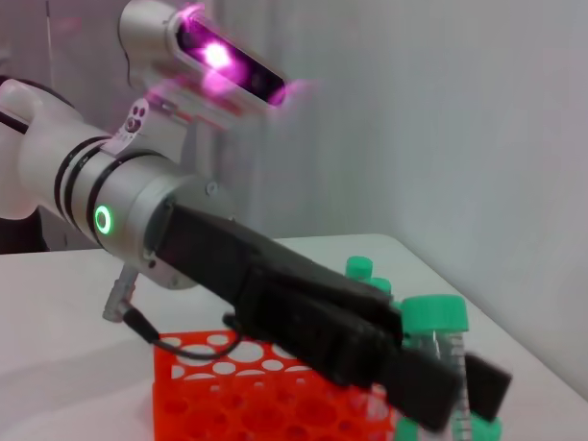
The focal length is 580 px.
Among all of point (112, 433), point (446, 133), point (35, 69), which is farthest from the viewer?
point (35, 69)

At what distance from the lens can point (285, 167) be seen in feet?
3.46

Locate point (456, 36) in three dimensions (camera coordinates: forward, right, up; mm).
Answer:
(621, 173, 195)

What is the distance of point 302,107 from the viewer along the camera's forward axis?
981 mm

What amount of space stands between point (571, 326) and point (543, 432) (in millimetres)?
110

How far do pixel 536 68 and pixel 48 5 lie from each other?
3.123ft

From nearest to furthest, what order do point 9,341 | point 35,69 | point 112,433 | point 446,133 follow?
1. point 112,433
2. point 9,341
3. point 446,133
4. point 35,69

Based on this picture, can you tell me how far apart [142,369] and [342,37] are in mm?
576

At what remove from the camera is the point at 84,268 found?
581 millimetres

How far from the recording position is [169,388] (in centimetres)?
39.9

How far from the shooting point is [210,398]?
0.40m

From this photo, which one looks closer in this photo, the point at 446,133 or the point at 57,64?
the point at 446,133

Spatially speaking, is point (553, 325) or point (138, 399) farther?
point (553, 325)

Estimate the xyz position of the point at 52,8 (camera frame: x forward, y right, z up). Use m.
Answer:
(1.127, -0.460, 0.405)

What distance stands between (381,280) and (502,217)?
21.8cm

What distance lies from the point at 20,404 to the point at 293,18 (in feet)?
2.54

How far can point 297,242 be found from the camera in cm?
69.5

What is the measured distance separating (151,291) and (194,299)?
0.137 feet

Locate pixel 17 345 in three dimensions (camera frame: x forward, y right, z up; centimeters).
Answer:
(46.1, -21.5, -9.7)

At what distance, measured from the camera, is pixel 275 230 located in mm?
1123

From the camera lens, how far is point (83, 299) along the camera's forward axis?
530 millimetres

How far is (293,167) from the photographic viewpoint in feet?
3.36

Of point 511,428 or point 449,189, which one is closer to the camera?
point 511,428
